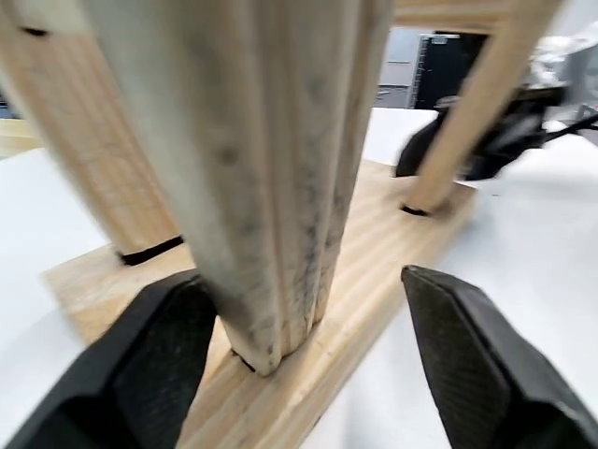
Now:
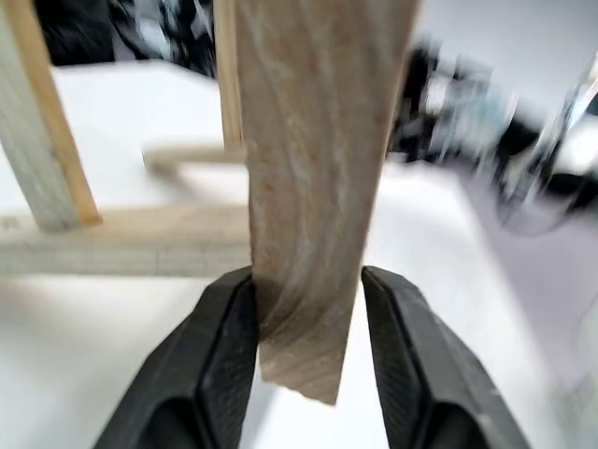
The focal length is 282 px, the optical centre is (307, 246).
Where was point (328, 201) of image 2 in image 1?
moved
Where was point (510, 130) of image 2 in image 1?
out of view
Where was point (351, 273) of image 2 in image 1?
moved
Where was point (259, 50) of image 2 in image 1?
moved
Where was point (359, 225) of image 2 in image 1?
moved
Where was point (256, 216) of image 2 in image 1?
moved
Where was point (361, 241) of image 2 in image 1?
moved
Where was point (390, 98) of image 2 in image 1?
moved
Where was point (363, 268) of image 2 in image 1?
on the gripper
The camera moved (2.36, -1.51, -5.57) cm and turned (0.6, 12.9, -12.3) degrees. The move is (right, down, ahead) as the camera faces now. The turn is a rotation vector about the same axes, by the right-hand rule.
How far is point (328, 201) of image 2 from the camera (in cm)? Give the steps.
Match in image 1: it moved, so can't triangulate
Estimated depth ≈ 7.1 cm
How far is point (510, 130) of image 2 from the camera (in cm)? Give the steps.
Match in image 1: out of view, so can't triangulate
Estimated depth ≈ 30.7 cm
